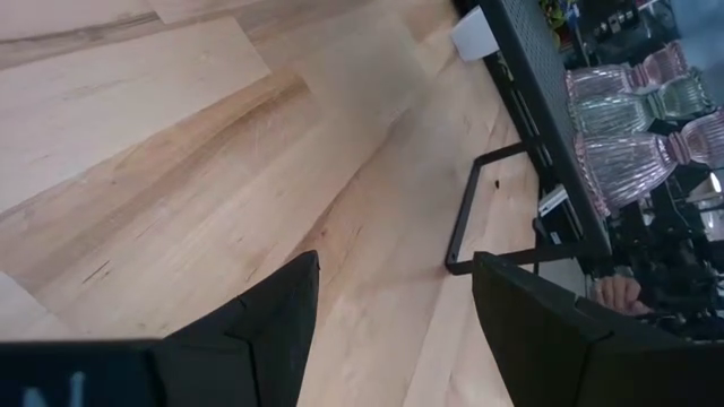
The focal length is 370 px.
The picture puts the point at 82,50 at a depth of 0.161m.
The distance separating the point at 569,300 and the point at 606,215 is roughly 0.249m.
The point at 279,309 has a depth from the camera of 0.071m.
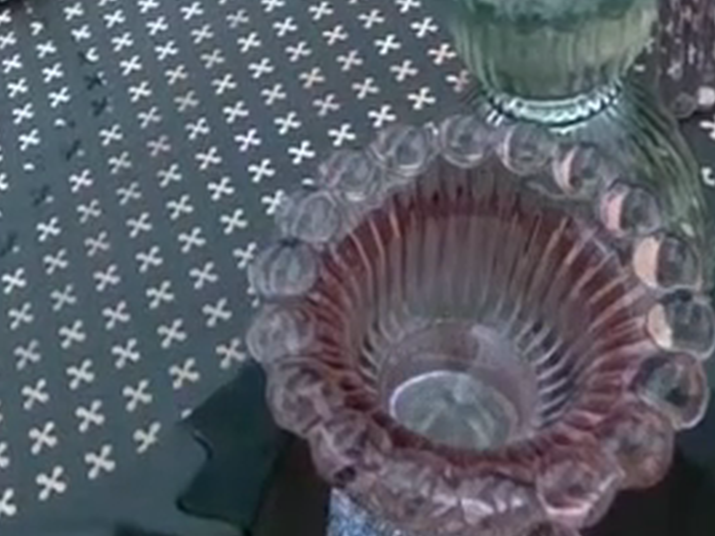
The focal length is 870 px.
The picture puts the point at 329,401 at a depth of 0.074m.
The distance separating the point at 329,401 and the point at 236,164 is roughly 0.154m.
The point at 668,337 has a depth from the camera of 0.076m.
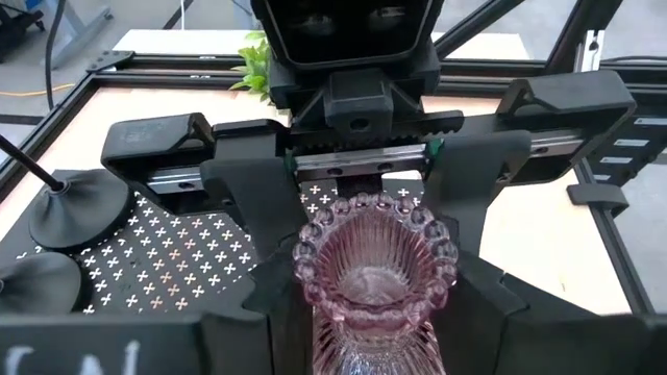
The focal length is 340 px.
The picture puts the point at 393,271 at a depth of 0.090m.
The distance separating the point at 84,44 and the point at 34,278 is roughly 2.924m.
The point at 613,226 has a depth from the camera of 0.369m.
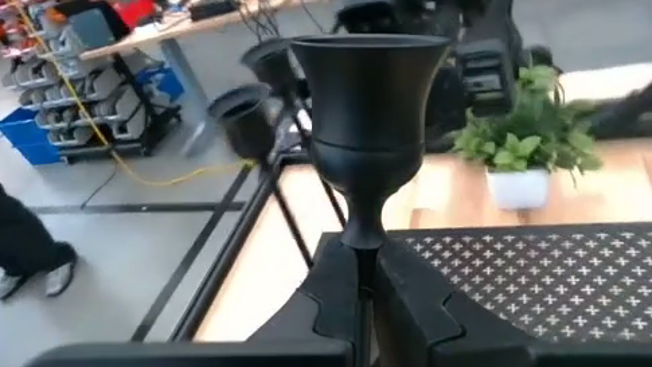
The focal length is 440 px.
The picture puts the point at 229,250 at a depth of 0.641m.
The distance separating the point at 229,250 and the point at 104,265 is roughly 1.936m.
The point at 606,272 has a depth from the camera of 0.298m.
